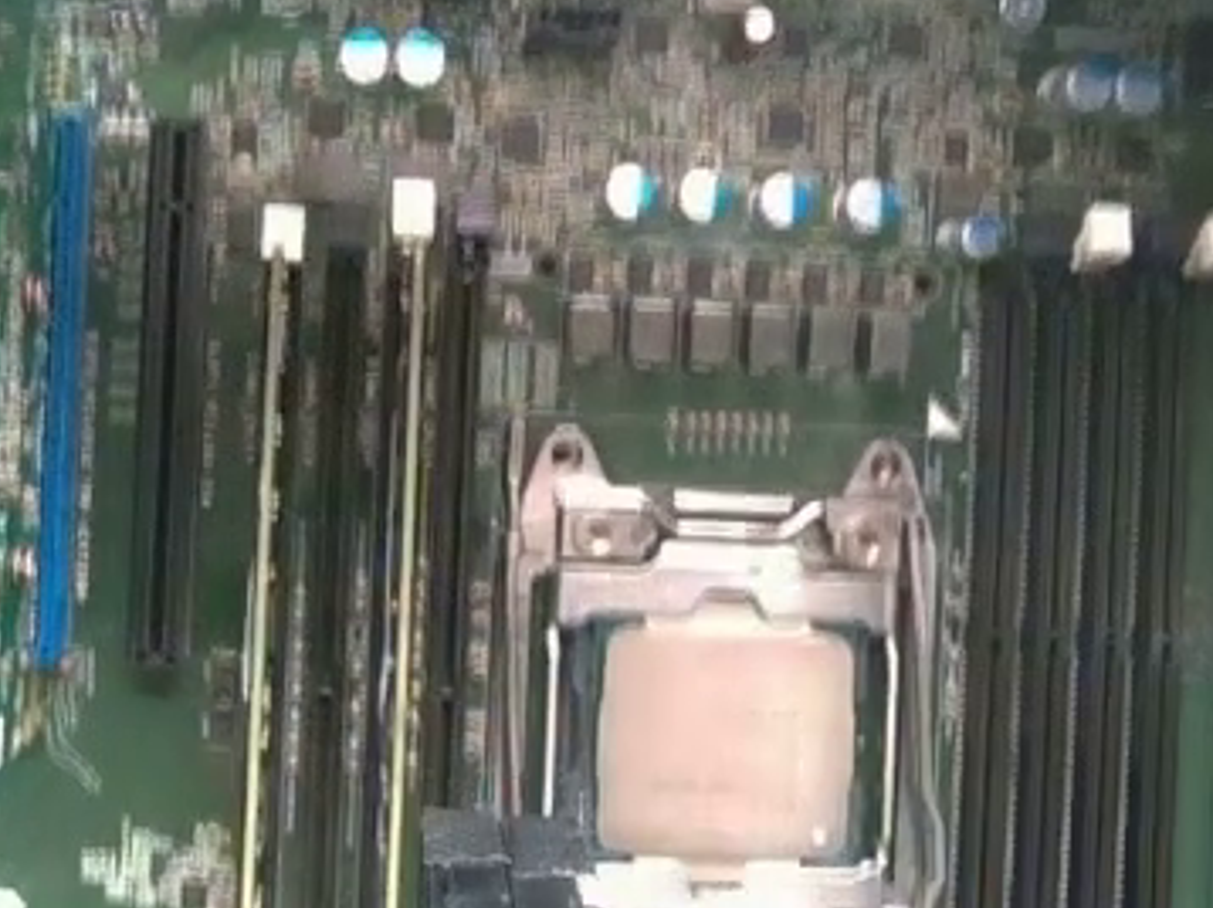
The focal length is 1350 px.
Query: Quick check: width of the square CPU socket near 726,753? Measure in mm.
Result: Around 44 mm across.
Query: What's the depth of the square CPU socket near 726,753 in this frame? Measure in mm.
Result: Its depth is about 225 mm.
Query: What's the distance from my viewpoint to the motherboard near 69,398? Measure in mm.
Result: I'd say 222 mm.
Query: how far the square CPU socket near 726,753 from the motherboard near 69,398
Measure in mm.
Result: Close to 125 mm.
